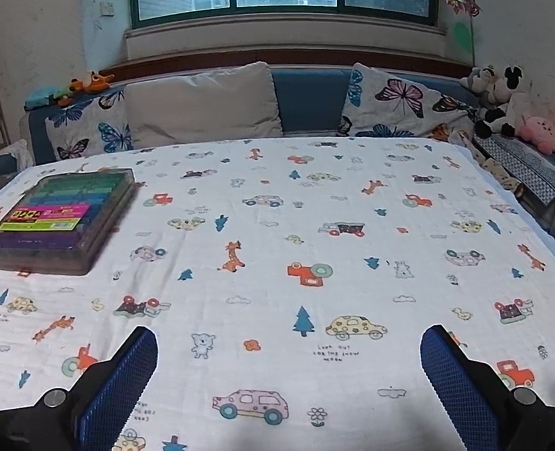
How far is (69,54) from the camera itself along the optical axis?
121.4 centimetres

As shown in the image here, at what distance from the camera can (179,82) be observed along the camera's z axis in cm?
113.6

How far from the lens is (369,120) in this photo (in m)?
1.21

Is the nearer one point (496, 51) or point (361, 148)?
point (361, 148)

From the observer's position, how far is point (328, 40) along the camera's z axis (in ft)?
5.78

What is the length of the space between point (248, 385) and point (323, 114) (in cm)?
123.7

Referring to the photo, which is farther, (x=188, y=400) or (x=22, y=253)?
(x=22, y=253)

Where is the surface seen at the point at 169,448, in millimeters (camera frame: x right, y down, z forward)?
(-76, 153, 180)

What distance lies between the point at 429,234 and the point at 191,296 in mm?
287

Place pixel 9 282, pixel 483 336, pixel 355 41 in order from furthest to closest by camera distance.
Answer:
pixel 355 41, pixel 9 282, pixel 483 336

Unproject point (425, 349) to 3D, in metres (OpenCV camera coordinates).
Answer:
(0.054, 0.046, 0.107)

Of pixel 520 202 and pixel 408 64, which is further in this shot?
pixel 408 64

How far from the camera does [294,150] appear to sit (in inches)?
23.70

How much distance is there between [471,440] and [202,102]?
4.083 feet

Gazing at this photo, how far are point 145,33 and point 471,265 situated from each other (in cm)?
211.1

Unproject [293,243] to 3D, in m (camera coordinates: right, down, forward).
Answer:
(0.018, 0.020, 0.369)

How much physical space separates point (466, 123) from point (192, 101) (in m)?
1.14

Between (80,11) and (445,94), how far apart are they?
1763 millimetres

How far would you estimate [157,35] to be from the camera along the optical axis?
169.1 centimetres

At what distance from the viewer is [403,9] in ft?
5.75

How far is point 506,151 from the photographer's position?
1.10 m

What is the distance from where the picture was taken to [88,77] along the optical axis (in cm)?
126.6

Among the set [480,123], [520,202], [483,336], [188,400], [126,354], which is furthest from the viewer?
[480,123]
